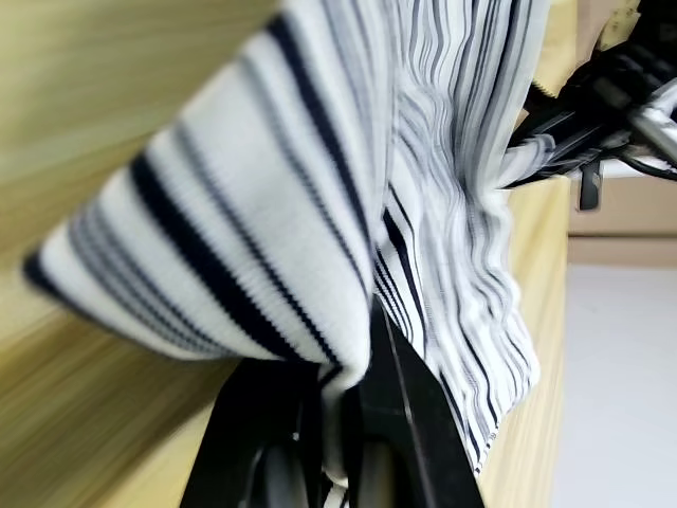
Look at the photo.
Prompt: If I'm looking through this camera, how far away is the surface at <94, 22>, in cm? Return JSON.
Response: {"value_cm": 6.7}

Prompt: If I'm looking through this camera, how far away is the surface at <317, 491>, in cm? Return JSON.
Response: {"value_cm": 6.2}

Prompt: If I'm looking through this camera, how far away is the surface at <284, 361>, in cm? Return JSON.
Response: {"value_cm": 6.5}

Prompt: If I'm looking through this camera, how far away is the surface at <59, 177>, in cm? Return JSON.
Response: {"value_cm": 6.5}

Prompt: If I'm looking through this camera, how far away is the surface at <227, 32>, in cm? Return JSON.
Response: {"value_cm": 8.8}

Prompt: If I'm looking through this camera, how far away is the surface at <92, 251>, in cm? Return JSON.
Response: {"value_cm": 6.6}

